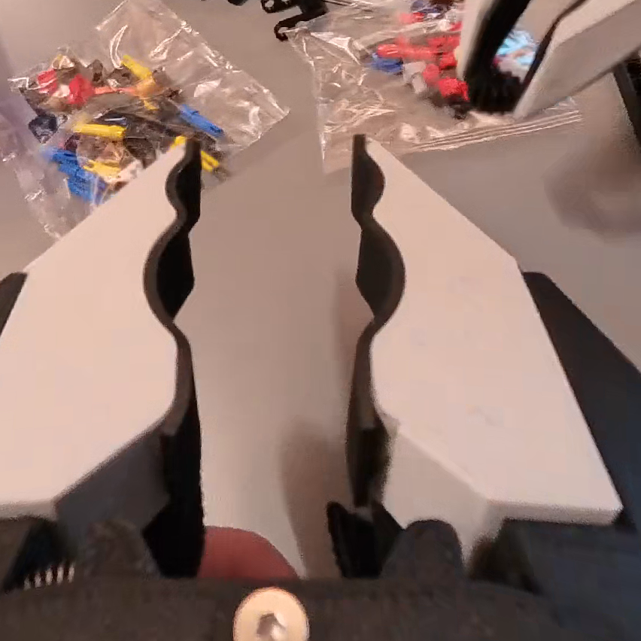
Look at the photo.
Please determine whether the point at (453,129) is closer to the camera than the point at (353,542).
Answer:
no
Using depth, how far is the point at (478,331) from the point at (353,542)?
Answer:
The real-world distance between the point at (478,331) and the point at (353,542) is approximately 4.0 inches.
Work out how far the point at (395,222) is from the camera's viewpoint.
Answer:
The z-distance from the camera to the point at (395,222) is 4.1 inches.
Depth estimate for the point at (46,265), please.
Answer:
The camera's distance to the point at (46,265) comes out to 3.6 inches.
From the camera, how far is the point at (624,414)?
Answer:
From the look of it, the point at (624,414) is 3.0 inches from the camera.
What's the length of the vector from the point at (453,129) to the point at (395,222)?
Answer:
The point at (453,129) and the point at (395,222) are 5.1 inches apart.
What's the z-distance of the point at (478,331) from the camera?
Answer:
The camera's distance to the point at (478,331) comes out to 3.4 inches.
